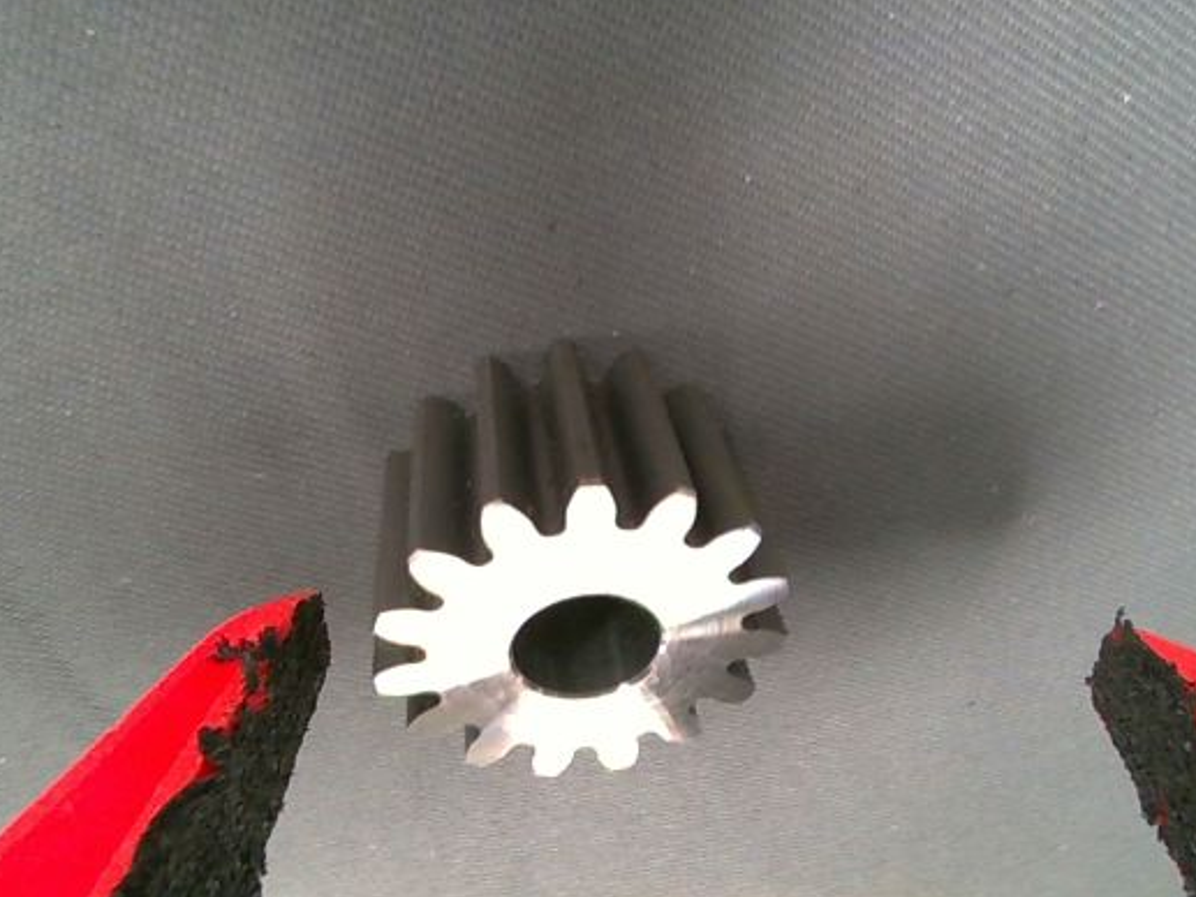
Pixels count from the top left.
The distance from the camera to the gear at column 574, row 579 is 8 centimeters.
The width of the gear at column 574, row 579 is 4 centimeters.
